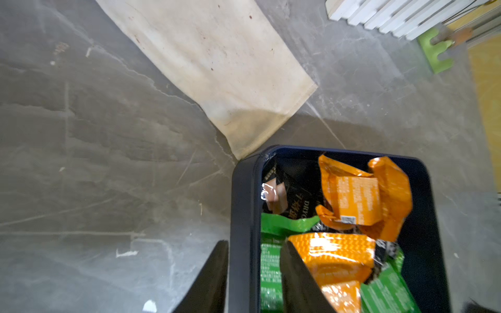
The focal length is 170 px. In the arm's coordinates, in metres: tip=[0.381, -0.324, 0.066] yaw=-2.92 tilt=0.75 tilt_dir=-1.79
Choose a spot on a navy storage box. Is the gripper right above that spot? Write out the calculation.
Navy storage box: at (423, 271)
Where the gripper would land: (248, 248)
Error right in the picture ≈ 0.185 m
Error up in the picture ≈ -0.043 m
Picture right, in the arm's axes = (cos(yaw), sin(yaw)) = (cos(-2.92), sin(-2.92)) = (-0.976, -0.220)
Picture up, in the arm's axes = (-sin(yaw), cos(yaw)) = (0.220, -0.976)
Move = error right × picture right + error up × picture up = 0.185 × (-0.976, -0.220) + (-0.043) × (0.220, -0.976) = (-0.190, 0.001) m
Goal = tip + move = (0.381, -0.324) + (-0.190, 0.001) = (0.191, -0.323) m
Length of the move = √((-0.190)² + 0.001²) = 0.190 m
Lined up (within 0.02 m)? 0.190 ≥ 0.02, so no
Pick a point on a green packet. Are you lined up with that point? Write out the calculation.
Green packet: at (387, 296)
Where the gripper would land: (248, 248)
Error right in the picture ≈ 0.126 m
Error up in the picture ≈ -0.051 m
Picture right, in the arm's axes = (cos(yaw), sin(yaw)) = (cos(-2.92), sin(-2.92)) = (-0.976, -0.220)
Picture up, in the arm's axes = (-sin(yaw), cos(yaw)) = (0.220, -0.976)
Move = error right × picture right + error up × picture up = 0.126 × (-0.976, -0.220) + (-0.051) × (0.220, -0.976) = (-0.134, 0.022) m
Goal = tip + move = (0.381, -0.324) + (-0.134, 0.022) = (0.247, -0.302) m
Length of the move = √((-0.134)² + 0.022²) = 0.136 m
Lined up (within 0.02 m)? 0.136 ≥ 0.02, so no
